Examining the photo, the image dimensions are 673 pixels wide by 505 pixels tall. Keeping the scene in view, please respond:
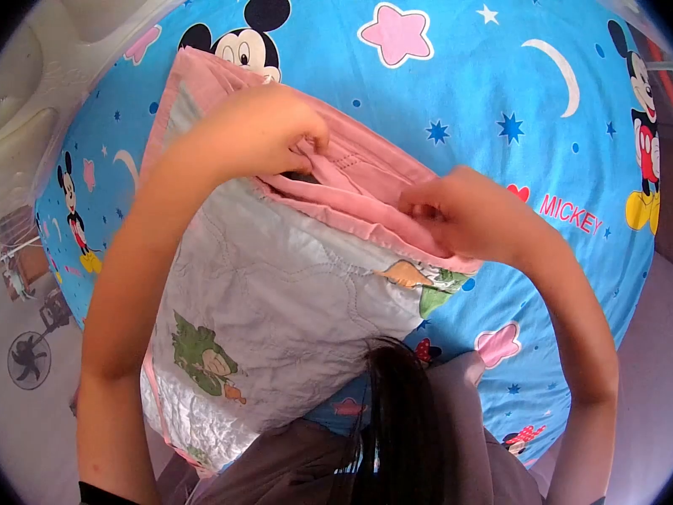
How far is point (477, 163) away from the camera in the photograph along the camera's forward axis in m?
0.223

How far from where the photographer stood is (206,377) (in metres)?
0.466

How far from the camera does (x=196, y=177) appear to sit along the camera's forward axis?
148 millimetres

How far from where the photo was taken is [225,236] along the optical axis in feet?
0.944

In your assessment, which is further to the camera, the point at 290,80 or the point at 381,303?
the point at 381,303

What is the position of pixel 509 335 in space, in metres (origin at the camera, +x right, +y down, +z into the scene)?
(0.256, 0.120, 0.306)

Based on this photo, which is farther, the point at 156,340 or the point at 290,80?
the point at 156,340

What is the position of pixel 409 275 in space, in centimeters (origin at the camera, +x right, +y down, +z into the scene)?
(6.6, 2.1, 22.9)

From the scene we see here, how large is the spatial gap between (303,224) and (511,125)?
0.229 m

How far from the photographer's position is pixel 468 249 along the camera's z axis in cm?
17.5

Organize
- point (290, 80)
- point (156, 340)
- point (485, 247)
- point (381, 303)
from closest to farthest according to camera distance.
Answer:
point (485, 247) → point (290, 80) → point (381, 303) → point (156, 340)

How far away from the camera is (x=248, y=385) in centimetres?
43.5

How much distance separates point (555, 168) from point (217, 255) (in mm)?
411

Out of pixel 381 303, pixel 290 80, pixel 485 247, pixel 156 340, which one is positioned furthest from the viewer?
pixel 156 340

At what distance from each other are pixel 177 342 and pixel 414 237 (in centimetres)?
49.3

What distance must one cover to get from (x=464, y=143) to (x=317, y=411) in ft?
1.850

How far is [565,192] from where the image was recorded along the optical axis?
205 mm

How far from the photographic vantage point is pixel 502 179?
0.719 feet

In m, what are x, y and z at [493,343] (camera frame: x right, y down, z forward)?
(0.237, 0.135, 0.322)

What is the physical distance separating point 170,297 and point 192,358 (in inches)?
6.19

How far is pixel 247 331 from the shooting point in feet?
1.160

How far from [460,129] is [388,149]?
7.7 cm
